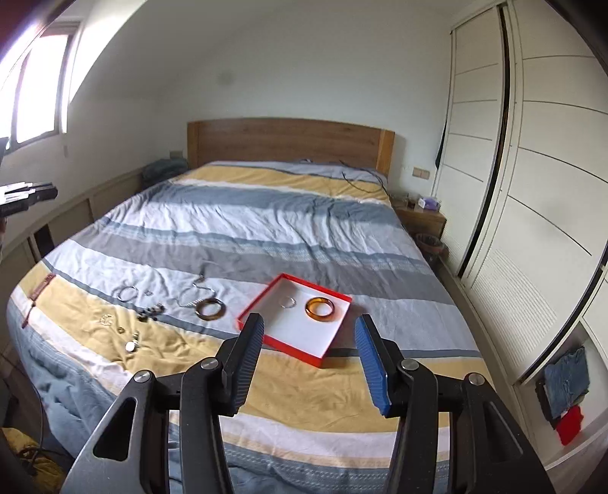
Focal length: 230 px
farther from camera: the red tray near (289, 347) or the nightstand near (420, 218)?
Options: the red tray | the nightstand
the nightstand
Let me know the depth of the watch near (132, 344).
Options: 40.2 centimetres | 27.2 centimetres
40.2 centimetres
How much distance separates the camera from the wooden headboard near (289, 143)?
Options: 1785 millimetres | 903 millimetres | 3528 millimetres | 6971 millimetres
1785 millimetres
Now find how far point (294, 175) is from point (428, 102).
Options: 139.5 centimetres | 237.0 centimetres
139.5 centimetres
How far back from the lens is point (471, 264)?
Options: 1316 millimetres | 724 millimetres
1316 millimetres
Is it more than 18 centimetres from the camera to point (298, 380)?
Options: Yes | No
Yes
